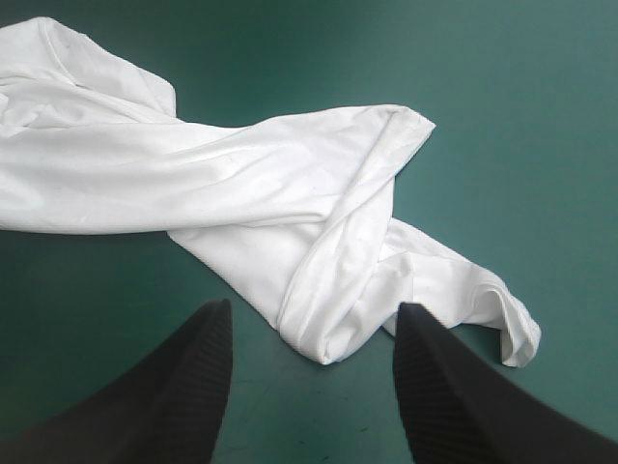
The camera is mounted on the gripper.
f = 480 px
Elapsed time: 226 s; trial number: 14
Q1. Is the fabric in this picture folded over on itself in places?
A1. Yes, it is.

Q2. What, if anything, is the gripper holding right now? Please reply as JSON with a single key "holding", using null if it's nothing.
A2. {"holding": null}

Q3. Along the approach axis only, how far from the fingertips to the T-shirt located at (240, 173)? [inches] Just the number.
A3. 11.3

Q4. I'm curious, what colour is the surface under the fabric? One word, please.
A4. Green

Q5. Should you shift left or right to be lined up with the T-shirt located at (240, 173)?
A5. left

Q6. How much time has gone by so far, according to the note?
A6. 226 seconds

